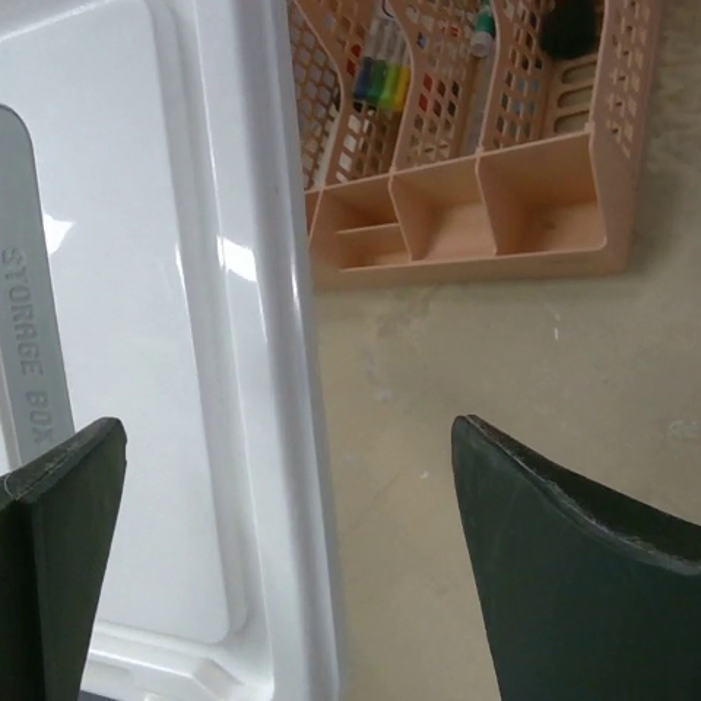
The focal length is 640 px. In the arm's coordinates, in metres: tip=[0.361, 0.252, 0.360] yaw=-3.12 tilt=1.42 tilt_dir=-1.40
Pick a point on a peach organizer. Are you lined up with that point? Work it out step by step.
Peach organizer: at (470, 186)
Where the gripper would land, going straight down: (698, 575)
Gap right in the picture ≈ -0.071 m
Gap up in the picture ≈ 0.299 m
Picture right, in the arm's axes = (cos(yaw), sin(yaw)) = (cos(-3.12), sin(-3.12)) = (-1.000, -0.022)
Picture up, in the arm's axes = (-sin(yaw), cos(yaw)) = (0.022, -1.000)
Move = gap right × picture right + gap up × picture up = -0.071 × (-1.000, -0.022) + 0.299 × (0.022, -1.000) = (0.078, -0.297) m
Target = tip + move = (0.361, 0.252) + (0.078, -0.297) = (0.439, -0.045) m
Length of the move = √(0.078² + (-0.297)²) = 0.307 m
Lined up (within 0.02 m)? 0.307 ≥ 0.02, so no
